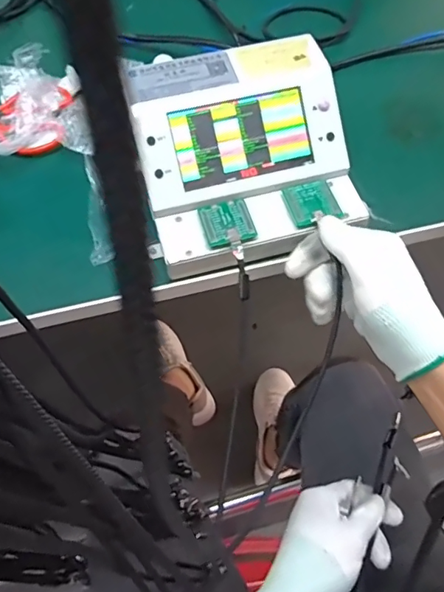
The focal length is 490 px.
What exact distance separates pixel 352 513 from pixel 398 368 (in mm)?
130

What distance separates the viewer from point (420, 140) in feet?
1.58

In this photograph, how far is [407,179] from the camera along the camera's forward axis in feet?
1.50

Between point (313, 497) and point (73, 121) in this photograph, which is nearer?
point (313, 497)

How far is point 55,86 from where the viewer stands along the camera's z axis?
0.49 metres

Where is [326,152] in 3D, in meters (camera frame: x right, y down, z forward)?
(0.086, -0.119, 0.409)

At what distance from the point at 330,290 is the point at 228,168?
129mm

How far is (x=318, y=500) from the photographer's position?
0.40 m

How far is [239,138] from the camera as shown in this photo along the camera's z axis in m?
0.40

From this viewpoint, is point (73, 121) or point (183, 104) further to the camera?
point (73, 121)

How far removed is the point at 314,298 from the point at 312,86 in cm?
17.6

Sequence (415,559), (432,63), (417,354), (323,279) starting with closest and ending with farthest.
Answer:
1. (417,354)
2. (323,279)
3. (415,559)
4. (432,63)

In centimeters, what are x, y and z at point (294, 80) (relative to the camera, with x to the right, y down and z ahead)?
(5.9, -17.5, 40.1)

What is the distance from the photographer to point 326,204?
1.310 ft

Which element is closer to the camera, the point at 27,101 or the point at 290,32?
the point at 27,101

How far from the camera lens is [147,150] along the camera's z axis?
0.39 metres

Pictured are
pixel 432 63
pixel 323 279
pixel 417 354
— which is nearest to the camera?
pixel 417 354

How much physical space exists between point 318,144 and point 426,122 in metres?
0.16

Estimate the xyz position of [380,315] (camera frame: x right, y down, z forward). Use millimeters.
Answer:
(109, 13, 340)

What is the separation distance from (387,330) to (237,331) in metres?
0.84

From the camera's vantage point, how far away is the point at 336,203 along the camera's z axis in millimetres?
400

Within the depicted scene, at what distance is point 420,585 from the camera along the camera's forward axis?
41.8 cm

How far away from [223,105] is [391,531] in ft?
1.27
